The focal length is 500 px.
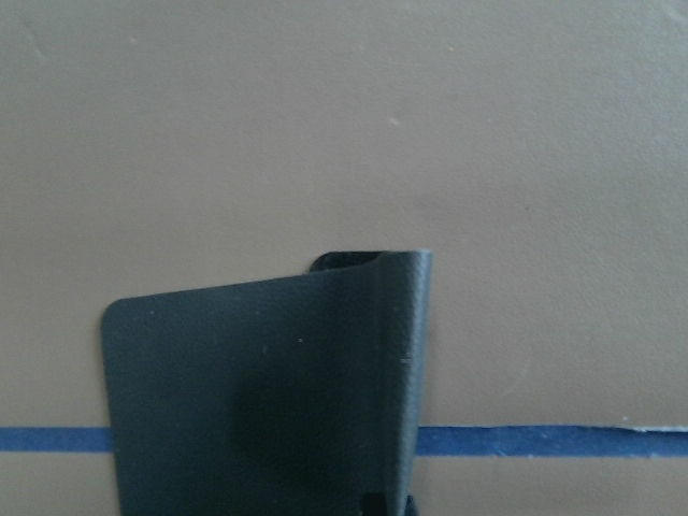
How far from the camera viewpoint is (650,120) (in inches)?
6.02

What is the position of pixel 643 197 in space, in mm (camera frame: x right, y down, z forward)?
(92, -18, 153)

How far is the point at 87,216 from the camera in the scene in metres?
0.20

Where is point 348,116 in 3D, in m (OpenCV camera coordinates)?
(0.001, -0.049, 0.174)

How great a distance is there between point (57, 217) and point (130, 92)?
0.192 ft

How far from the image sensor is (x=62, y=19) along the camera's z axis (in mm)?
202

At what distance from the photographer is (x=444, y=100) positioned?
16.7cm

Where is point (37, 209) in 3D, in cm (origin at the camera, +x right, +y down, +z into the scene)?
(-12.6, -1.9, 20.3)

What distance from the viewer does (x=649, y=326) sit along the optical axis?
0.15 metres

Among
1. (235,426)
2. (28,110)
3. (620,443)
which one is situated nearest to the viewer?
(620,443)

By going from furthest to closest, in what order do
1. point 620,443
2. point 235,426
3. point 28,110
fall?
point 28,110
point 235,426
point 620,443

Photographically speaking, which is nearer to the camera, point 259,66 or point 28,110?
point 259,66

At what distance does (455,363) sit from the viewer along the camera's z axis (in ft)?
0.54

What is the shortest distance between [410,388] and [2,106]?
0.20 metres

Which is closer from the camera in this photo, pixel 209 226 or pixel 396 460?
pixel 396 460

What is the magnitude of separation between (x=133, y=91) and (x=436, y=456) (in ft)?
0.57

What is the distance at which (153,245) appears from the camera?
7.49 inches

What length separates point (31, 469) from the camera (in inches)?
7.85

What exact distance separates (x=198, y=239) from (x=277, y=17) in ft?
0.28

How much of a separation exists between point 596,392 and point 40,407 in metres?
0.21

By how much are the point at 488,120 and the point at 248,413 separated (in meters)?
0.13

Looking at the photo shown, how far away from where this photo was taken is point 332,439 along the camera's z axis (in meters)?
0.17

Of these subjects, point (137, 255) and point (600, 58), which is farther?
point (137, 255)
